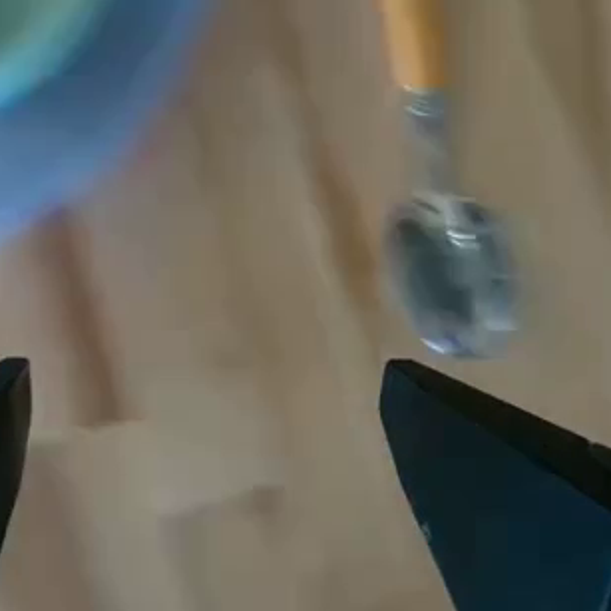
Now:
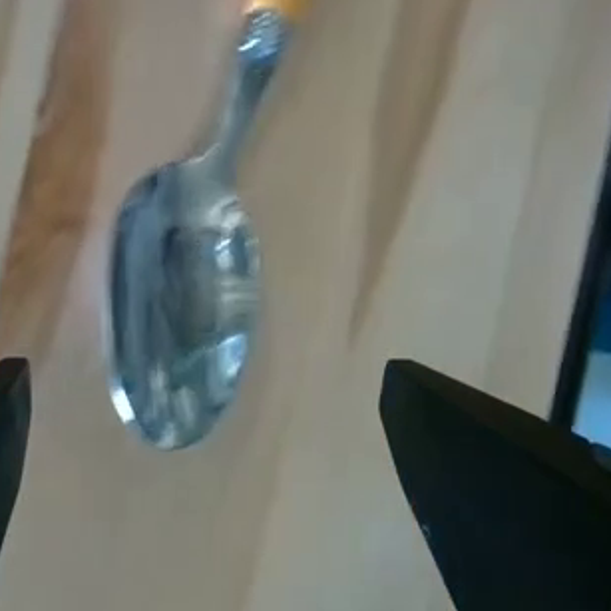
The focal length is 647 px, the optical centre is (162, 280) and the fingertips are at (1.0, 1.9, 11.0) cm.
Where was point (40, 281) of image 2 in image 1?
[369, 299]
